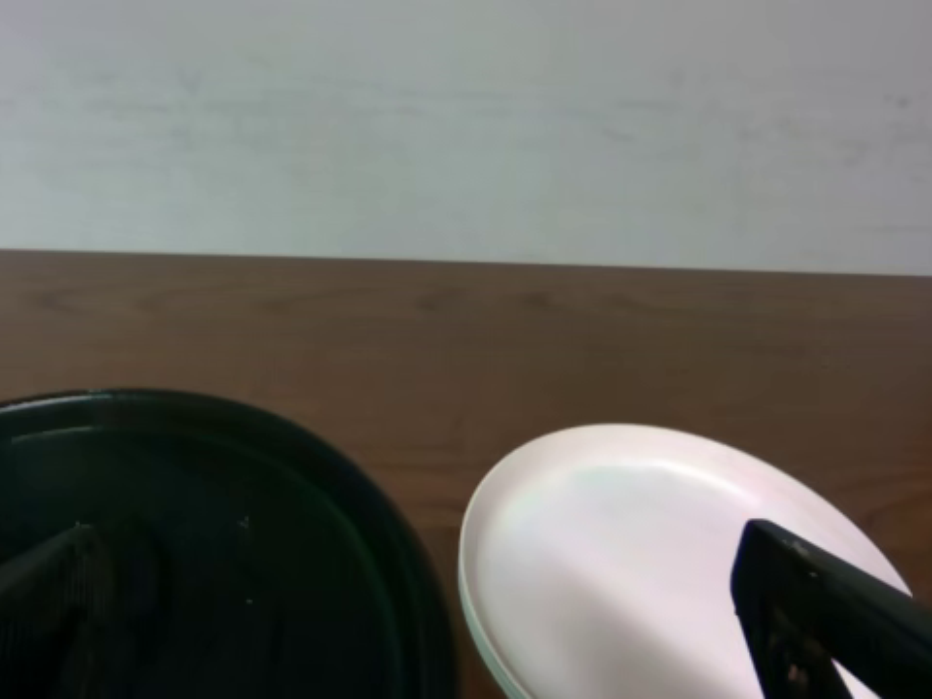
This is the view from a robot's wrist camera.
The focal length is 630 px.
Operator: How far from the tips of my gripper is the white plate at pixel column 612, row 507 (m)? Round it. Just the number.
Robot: 0.26
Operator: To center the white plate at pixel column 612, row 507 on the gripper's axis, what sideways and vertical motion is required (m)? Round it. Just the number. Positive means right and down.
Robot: 0.10, 0.14
